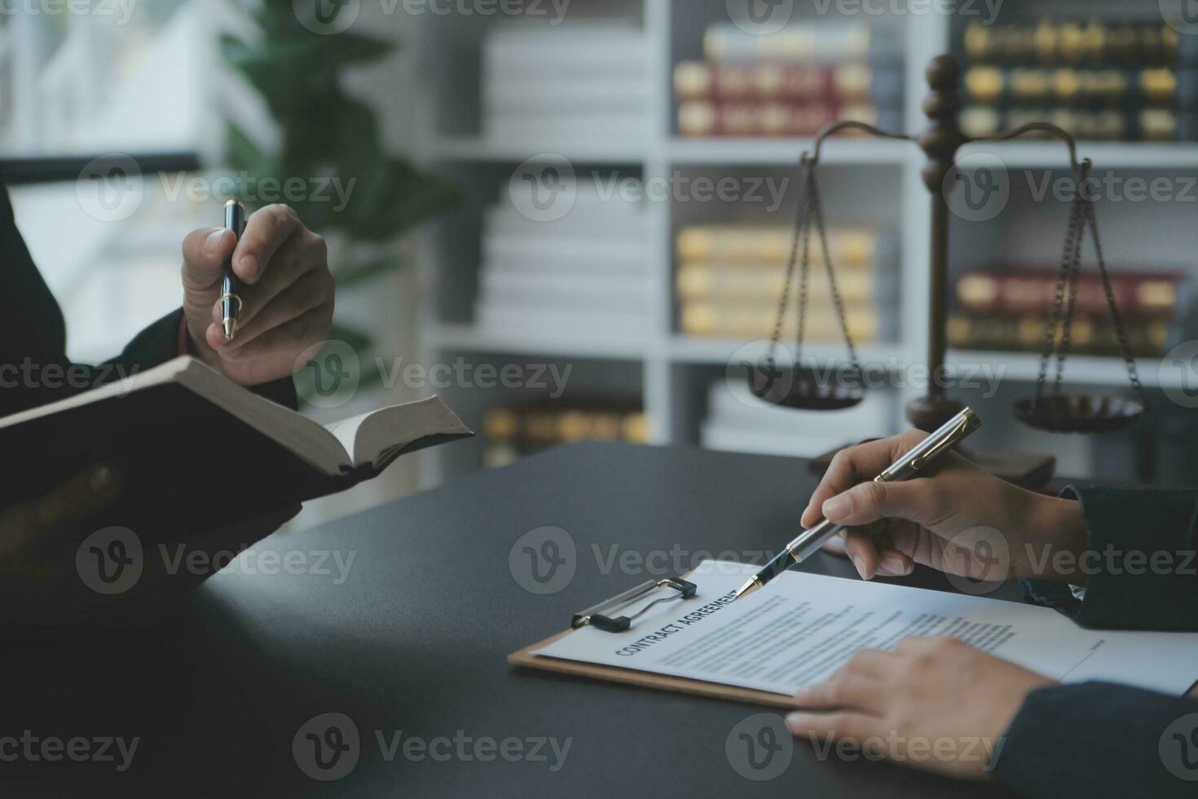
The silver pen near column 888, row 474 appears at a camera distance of 104.0 cm.
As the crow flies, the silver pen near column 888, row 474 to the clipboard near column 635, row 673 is 19.1 cm.
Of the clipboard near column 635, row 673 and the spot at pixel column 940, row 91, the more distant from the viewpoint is the spot at pixel column 940, row 91.
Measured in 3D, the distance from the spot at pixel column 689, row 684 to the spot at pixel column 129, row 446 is 27.8 cm.
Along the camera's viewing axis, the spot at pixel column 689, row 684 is 92.1 cm out.
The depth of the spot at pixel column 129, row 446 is 91.7 cm.
